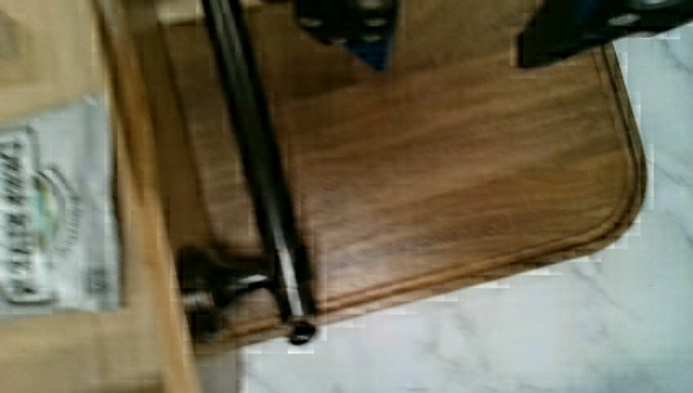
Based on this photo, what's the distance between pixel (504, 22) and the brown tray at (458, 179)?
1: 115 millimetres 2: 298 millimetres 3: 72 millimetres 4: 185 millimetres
1: 115 millimetres
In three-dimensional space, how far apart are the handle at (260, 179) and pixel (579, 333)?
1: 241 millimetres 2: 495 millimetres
1: 241 millimetres
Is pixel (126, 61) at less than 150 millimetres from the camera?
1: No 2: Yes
1: No
